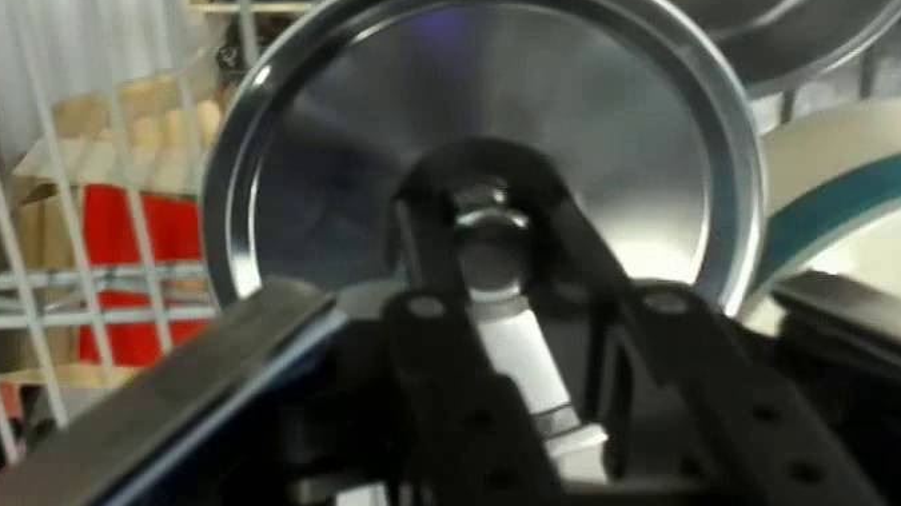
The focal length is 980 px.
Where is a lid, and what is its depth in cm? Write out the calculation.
Position in the image: (513, 46)
Opposite edges: (223, 125), (756, 134)
Apparent size = √((756 − 223)² + (134 − 125)²) = 533 px
Real size ≈ 10.6 cm
Depth = focal length × real size / apparent size = 980 × 10.6 / 533 = 19.5 cm
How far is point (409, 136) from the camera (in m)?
0.200
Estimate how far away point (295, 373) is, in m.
0.114
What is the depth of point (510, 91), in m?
0.196
